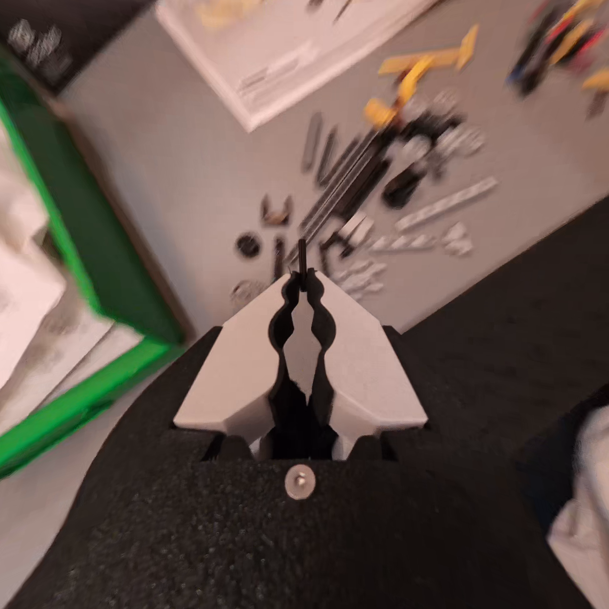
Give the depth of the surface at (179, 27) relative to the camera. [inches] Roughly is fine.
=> 10 in
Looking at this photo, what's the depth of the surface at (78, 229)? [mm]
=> 134 mm
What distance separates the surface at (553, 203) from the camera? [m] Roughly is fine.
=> 0.21 m
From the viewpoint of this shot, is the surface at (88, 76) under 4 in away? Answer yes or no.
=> No
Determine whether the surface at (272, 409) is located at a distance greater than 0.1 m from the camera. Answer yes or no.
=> No
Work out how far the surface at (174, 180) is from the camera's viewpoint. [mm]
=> 236 mm
